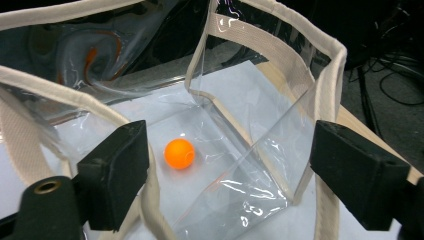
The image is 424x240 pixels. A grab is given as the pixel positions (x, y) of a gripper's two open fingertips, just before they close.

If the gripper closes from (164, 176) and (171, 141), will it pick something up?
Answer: No

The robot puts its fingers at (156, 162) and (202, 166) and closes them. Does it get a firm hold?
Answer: Yes

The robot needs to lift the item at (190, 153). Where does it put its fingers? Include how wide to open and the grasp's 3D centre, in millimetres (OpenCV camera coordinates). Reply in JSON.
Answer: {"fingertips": [[158, 163], [202, 153]], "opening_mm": 60, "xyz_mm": [-42, 54, 299]}

